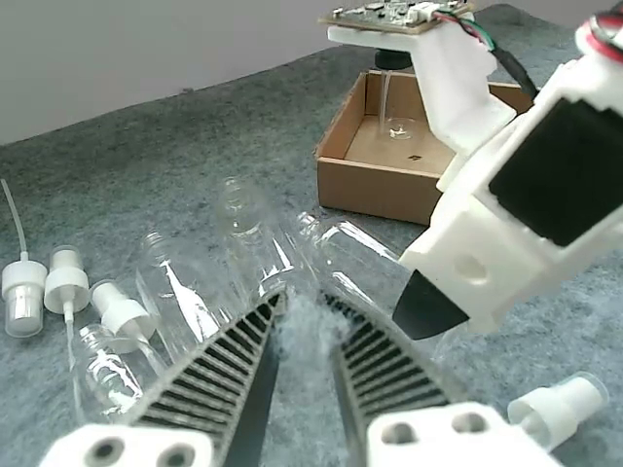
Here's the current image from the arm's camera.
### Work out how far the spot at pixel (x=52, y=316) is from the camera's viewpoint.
25.1 centimetres

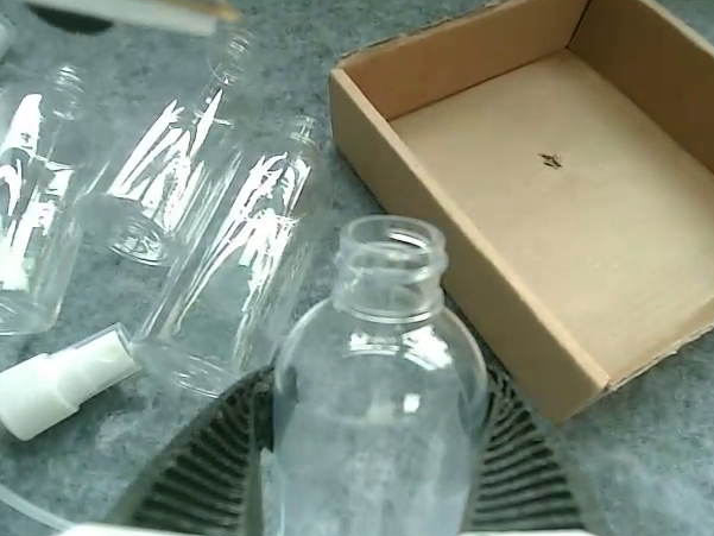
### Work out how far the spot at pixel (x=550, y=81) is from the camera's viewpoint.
27.2 centimetres

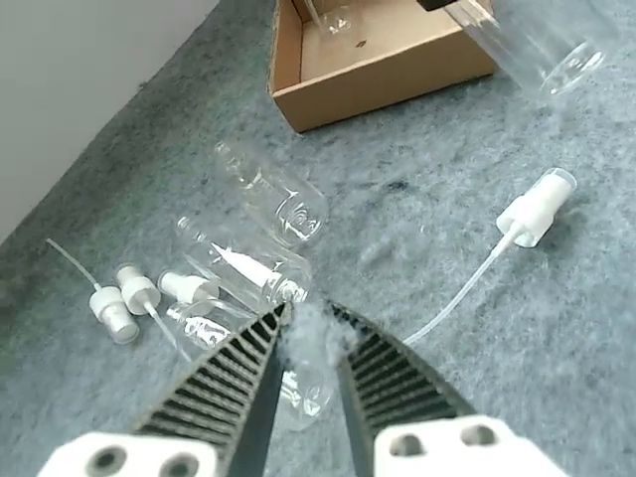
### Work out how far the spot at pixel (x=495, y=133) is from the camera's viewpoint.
28.0 centimetres

